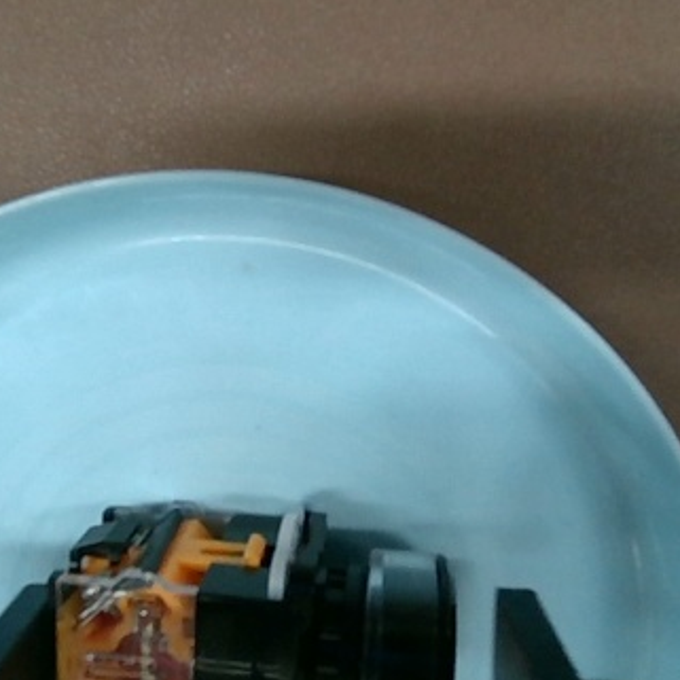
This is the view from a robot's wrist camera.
**Question:** Quick one: gripper-relative move to the blue plate at pixel <242, 342>, all three components? Roughly is fine. Reply in plain English.
**Answer:** Expressed in the hand's own frame, the displacement to the blue plate at pixel <242, 342> is 1 cm left, 6 cm up and 1 cm back.

